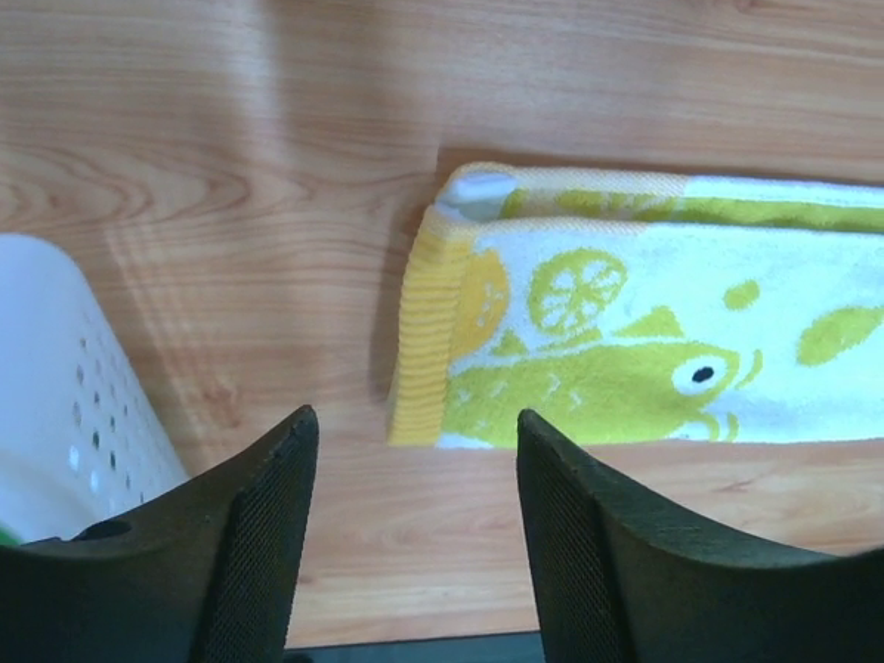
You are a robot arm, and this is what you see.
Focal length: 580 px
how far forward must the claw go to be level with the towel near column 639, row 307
6.5 cm
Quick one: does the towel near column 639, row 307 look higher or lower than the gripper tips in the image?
Higher
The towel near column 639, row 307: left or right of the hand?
Right
